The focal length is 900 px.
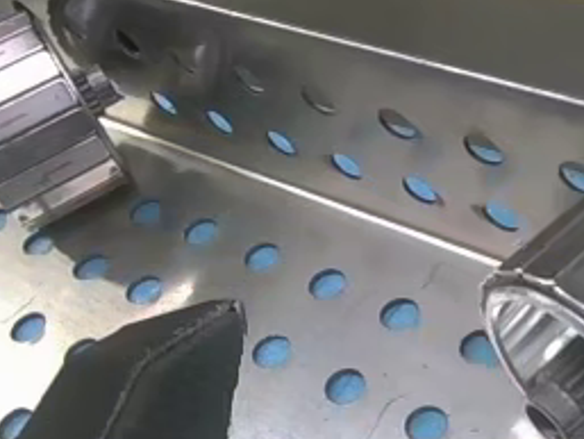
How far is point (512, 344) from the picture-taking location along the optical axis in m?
0.120

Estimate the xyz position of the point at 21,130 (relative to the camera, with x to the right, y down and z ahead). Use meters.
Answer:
(-0.049, -0.016, 0.178)

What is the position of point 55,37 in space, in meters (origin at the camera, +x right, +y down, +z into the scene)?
(-0.048, -0.038, 0.196)

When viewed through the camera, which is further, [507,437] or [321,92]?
[321,92]

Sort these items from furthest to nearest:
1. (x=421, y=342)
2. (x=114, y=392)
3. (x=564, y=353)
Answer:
1. (x=421, y=342)
2. (x=564, y=353)
3. (x=114, y=392)

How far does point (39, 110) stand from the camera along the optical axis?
0.178 m

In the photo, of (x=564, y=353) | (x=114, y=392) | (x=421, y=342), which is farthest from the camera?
(x=421, y=342)

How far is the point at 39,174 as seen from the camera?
0.601 ft

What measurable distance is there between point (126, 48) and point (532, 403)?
0.108 meters

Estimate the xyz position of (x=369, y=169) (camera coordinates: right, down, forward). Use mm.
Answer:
(14, -9, 157)

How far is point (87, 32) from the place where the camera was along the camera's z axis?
7.35 inches

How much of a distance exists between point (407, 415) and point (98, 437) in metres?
0.070

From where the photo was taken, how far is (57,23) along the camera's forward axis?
0.632 ft

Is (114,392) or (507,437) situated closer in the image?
(114,392)

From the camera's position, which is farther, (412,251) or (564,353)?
(412,251)

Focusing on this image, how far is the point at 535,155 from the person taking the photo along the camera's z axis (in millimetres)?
127

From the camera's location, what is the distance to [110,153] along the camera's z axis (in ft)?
0.615

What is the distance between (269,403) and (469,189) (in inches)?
1.83

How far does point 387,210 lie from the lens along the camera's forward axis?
0.531 feet

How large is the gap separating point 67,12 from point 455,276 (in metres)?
0.094

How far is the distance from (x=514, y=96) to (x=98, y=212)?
3.84 inches

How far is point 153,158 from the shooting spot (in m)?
0.197

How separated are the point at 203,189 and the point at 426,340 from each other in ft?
0.206
